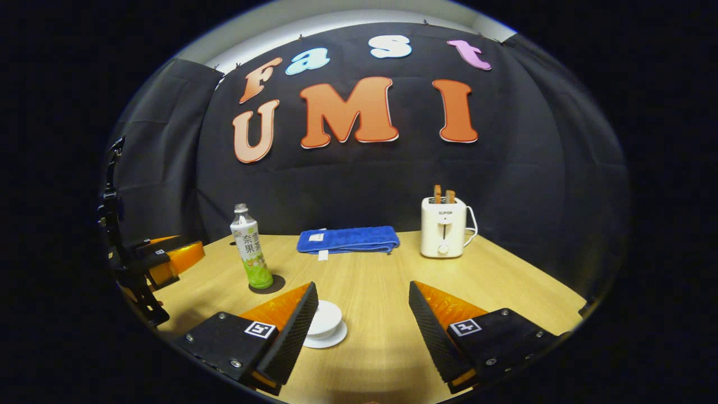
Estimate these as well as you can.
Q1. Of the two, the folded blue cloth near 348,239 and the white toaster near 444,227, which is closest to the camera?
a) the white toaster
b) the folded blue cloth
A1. a) the white toaster

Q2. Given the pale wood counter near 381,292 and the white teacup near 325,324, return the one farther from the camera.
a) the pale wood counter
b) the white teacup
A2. a) the pale wood counter

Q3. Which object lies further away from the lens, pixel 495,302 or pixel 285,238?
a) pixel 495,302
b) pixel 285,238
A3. b) pixel 285,238

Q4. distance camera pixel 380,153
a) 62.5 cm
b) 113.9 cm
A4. a) 62.5 cm

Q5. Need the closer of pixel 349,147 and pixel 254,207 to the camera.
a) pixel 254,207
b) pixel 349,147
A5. b) pixel 349,147

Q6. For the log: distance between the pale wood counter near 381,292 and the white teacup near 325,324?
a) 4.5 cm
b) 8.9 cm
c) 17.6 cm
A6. c) 17.6 cm

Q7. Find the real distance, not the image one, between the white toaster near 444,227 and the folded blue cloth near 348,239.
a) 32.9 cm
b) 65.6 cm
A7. a) 32.9 cm

